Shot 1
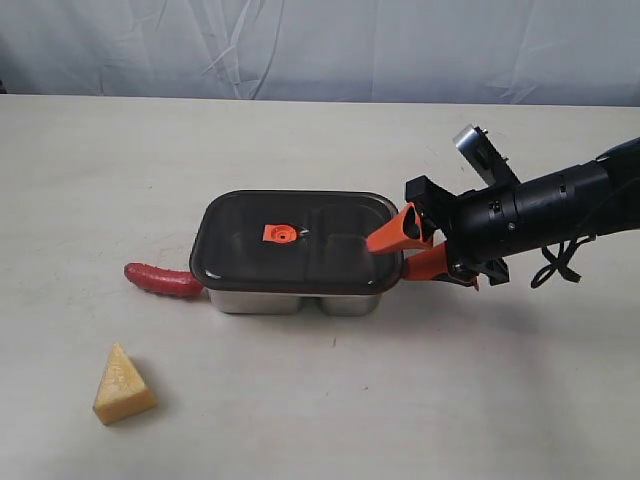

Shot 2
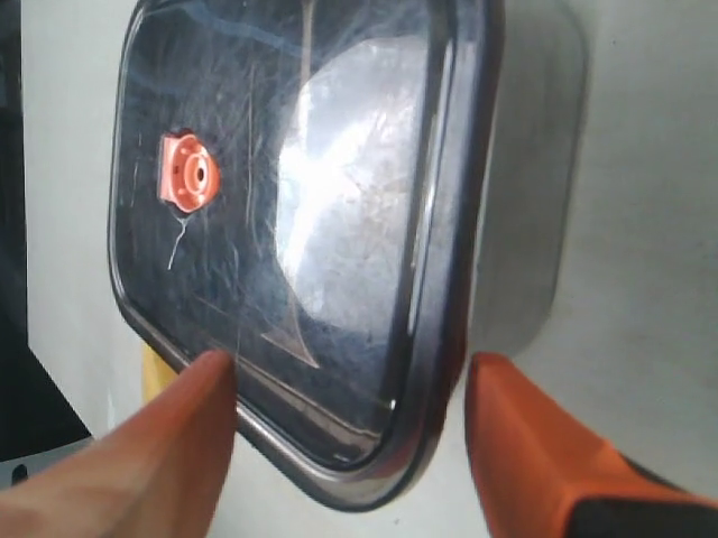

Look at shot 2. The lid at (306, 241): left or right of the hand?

Left.

